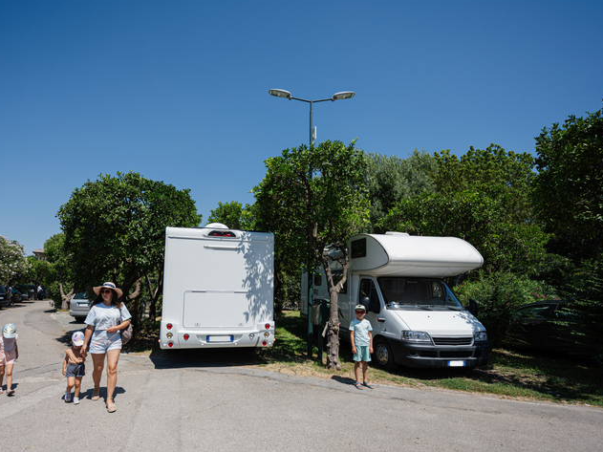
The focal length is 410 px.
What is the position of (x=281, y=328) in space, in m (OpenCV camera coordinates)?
(-0.76, 3.89, 15.52)

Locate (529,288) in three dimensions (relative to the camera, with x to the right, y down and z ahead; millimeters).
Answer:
(7854, 2134, 13940)

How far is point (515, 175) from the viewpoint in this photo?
34.2 m

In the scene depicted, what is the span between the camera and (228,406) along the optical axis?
584cm

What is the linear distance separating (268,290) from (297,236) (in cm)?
156

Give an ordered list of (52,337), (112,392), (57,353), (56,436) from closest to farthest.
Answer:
(56,436), (112,392), (57,353), (52,337)

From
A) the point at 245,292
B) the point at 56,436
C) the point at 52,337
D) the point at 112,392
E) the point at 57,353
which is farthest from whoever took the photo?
the point at 52,337

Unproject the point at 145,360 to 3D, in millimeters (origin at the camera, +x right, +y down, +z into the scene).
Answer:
(-3467, 3000, 9107)

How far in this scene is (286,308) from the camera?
26460 millimetres

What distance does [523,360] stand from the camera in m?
10.2

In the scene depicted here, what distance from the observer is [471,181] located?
30.7m

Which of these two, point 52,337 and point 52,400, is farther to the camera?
point 52,337

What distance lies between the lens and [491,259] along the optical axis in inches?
578

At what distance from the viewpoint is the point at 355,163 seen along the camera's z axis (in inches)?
353

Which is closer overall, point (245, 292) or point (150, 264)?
point (245, 292)

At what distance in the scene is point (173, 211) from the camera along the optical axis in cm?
1058

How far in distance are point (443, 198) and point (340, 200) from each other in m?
5.69

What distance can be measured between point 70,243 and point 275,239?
5885mm

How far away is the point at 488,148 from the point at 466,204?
2713cm

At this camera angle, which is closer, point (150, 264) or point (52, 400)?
point (52, 400)

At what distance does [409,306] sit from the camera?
28.8 ft

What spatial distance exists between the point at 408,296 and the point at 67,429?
6.82 metres

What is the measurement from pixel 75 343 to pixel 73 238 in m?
6.36
